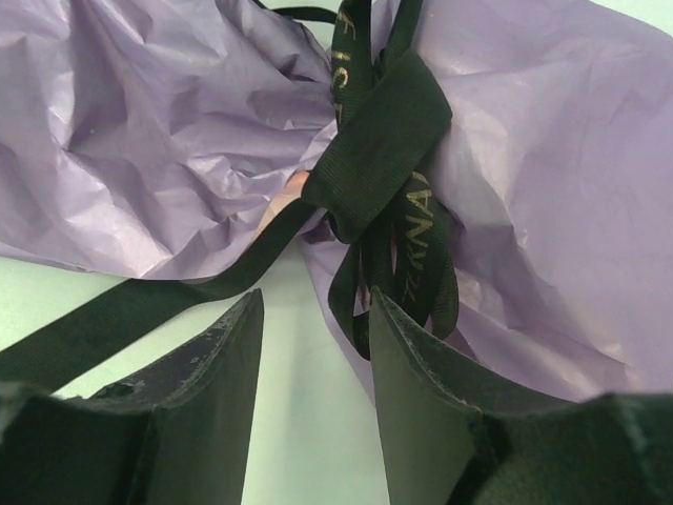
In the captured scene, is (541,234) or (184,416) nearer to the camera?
(184,416)

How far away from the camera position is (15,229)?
14.6 centimetres

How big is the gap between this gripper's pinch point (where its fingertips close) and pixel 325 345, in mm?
82

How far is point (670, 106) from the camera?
18.3 cm

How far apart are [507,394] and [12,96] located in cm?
16.4

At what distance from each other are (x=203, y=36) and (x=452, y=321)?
0.429 ft

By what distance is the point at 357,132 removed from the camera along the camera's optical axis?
0.454 ft

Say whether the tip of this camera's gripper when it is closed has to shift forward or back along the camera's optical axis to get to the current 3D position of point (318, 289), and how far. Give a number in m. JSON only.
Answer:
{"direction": "forward", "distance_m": 0.072}

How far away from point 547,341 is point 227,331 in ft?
0.36

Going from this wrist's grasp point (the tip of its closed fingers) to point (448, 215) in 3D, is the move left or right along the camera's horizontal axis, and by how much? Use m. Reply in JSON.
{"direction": "right", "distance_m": 0.046}

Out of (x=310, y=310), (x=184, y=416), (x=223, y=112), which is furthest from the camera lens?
(x=310, y=310)

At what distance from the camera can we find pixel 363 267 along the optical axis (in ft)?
0.54

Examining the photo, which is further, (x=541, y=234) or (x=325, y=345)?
(x=325, y=345)

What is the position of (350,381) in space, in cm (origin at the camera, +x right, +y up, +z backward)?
(0.7, -6.5, -22.8)

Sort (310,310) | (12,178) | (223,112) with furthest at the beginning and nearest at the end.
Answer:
(310,310), (223,112), (12,178)

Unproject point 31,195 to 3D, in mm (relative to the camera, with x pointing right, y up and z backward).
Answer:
(-103, 19, -148)

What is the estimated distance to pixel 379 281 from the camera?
0.528ft

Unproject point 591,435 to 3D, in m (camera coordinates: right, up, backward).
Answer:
(0.020, -0.014, -0.036)

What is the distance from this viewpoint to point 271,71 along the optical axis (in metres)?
0.16

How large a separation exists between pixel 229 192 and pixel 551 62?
0.13 meters

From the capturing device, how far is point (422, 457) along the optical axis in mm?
75

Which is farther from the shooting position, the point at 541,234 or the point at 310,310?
the point at 310,310

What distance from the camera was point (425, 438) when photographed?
74 millimetres

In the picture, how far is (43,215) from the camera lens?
0.494 feet

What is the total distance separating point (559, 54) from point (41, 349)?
23.1cm

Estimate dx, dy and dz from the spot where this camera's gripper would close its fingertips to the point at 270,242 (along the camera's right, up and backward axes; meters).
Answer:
(-0.018, 0.021, -0.023)

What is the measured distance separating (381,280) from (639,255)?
0.291 ft
